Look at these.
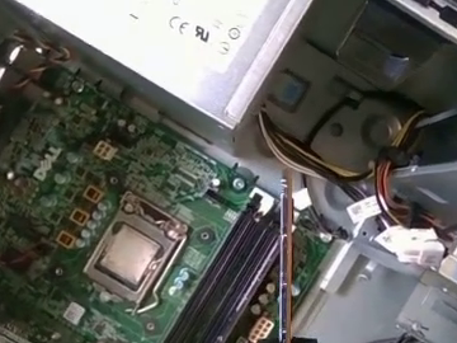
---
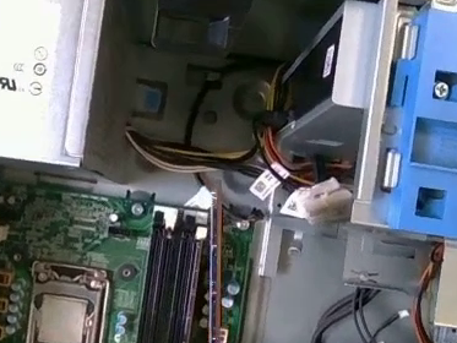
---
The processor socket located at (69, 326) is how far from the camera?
30.8 cm.
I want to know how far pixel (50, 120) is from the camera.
18.2 cm.
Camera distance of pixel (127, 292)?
31.9 cm.
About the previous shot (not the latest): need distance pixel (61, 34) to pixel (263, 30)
9.7 cm.
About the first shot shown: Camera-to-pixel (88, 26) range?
21.6 cm.
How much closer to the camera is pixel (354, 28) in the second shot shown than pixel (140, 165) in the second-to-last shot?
16.0 cm.
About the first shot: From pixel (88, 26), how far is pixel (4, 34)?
10.2 cm.
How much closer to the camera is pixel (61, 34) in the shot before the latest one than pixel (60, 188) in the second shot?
7.9 cm.
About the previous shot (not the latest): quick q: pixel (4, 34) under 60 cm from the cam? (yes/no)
Yes.
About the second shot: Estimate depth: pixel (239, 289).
32.7 cm.
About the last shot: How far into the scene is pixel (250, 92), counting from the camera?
34.9 cm.
